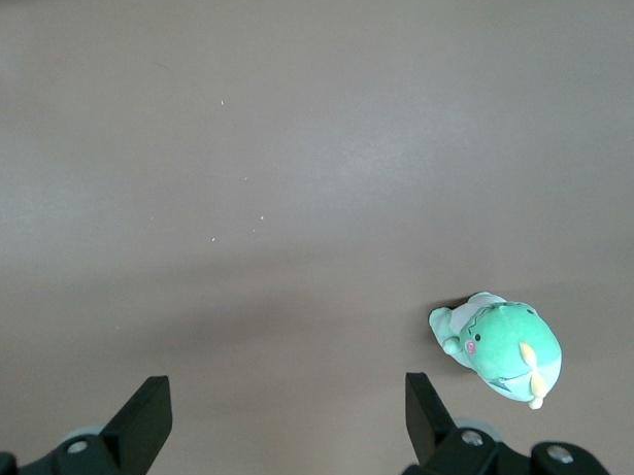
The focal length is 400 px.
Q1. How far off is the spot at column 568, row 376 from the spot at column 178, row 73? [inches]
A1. 29.5 in

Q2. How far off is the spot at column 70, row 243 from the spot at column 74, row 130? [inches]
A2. 6.7 in

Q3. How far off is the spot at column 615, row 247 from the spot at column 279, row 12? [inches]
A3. 23.9 in

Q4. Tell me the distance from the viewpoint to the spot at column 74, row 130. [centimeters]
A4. 58.4 cm

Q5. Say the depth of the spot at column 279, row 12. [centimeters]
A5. 56.5 cm

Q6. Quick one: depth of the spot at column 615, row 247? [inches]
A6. 23.6 in

